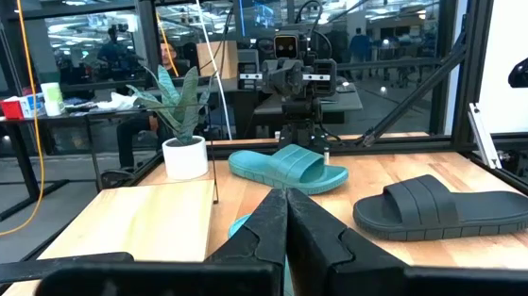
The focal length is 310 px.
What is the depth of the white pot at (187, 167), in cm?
69.4
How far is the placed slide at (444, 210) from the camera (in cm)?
41.9
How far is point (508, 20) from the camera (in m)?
2.156
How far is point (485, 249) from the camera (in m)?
0.384
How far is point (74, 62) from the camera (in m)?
3.457
